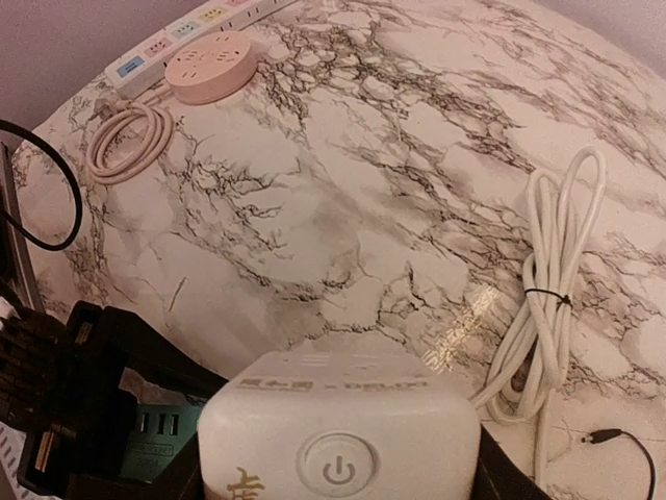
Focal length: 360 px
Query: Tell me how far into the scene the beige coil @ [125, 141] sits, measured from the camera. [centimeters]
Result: 33.9
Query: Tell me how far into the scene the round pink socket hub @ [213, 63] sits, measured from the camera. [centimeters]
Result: 32.6
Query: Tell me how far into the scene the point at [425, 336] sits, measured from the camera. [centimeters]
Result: 21.3
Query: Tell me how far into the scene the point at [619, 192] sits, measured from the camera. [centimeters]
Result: 23.4
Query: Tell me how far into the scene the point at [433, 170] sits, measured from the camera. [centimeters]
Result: 26.6
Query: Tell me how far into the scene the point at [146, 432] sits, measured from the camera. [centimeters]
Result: 17.2
